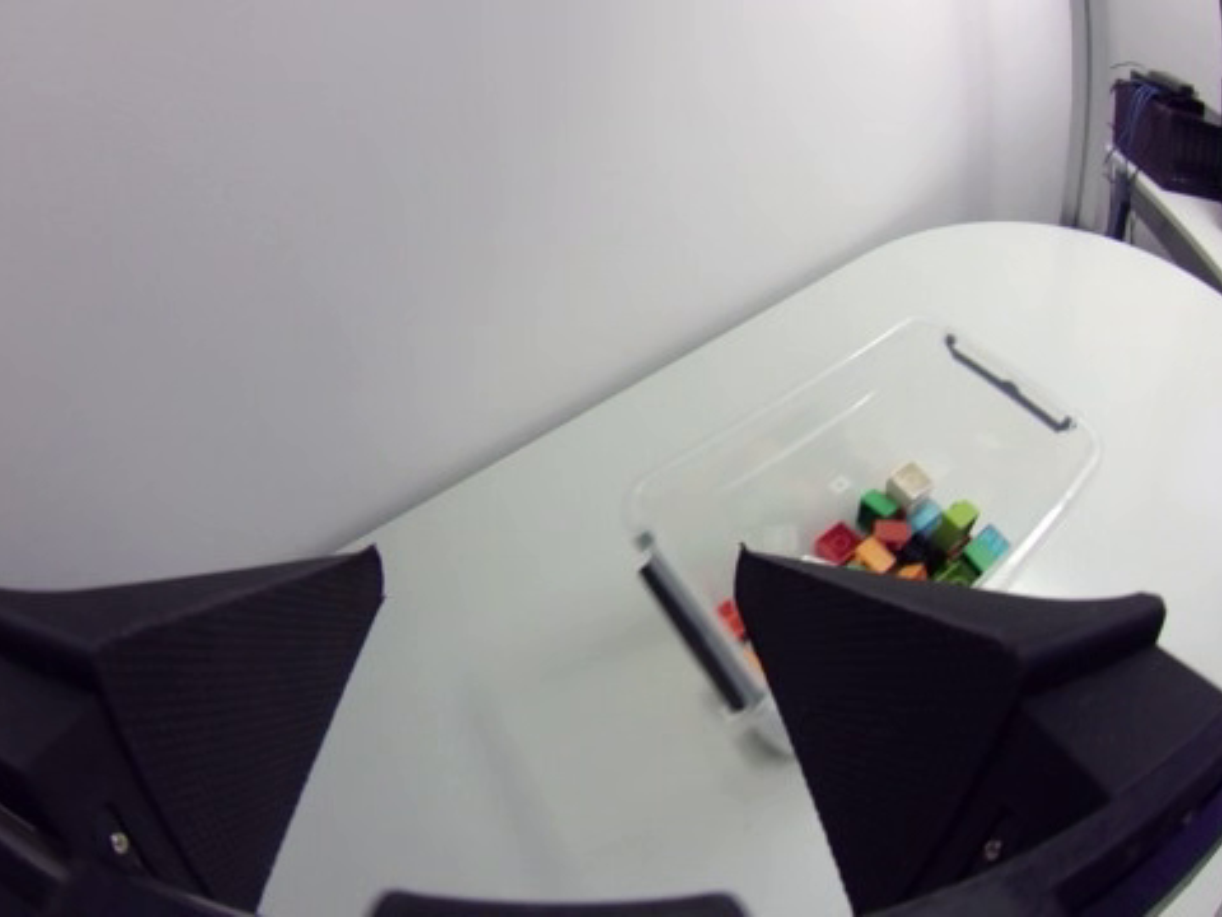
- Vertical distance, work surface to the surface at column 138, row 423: 25 centimeters
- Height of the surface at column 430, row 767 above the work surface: 0 centimeters
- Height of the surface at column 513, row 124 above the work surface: 33 centimeters
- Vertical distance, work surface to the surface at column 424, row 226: 27 centimeters
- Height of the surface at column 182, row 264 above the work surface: 35 centimeters
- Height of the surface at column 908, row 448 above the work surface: 6 centimeters
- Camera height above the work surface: 43 centimeters
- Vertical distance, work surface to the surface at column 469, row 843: 0 centimeters
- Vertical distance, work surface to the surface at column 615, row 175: 24 centimeters
